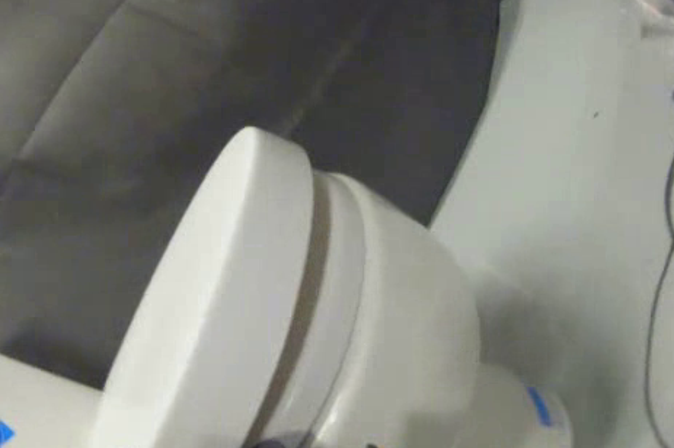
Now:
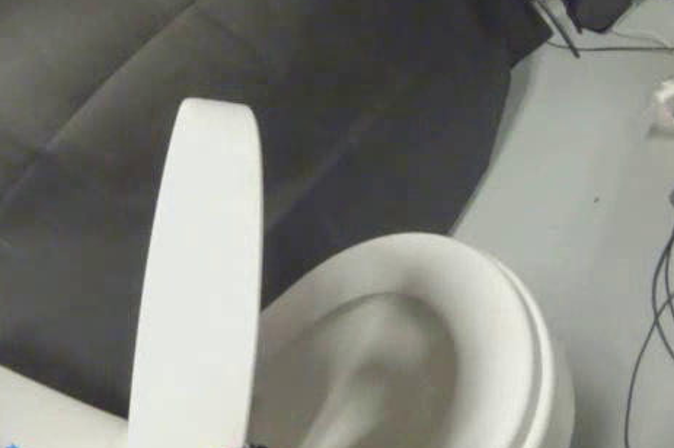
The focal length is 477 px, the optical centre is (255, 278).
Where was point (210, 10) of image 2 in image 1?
[141, 4]
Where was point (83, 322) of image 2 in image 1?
[84, 307]
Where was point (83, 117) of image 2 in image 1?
[49, 124]
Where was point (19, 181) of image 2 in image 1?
[7, 190]
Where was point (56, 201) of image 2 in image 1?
[42, 203]
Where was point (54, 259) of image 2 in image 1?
[52, 255]
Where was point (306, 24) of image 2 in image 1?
out of view
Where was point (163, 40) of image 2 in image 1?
[104, 41]
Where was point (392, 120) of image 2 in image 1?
[357, 70]
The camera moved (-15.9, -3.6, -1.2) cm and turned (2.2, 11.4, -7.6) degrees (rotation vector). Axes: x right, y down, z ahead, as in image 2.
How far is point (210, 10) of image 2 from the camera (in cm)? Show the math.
In image 1: (141, 4)
Lens distortion: too large to triangulate
Depth ≈ 57.7 cm
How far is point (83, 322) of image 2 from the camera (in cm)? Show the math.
In image 1: (84, 307)
Lens distortion: too large to triangulate
Depth ≈ 69.0 cm
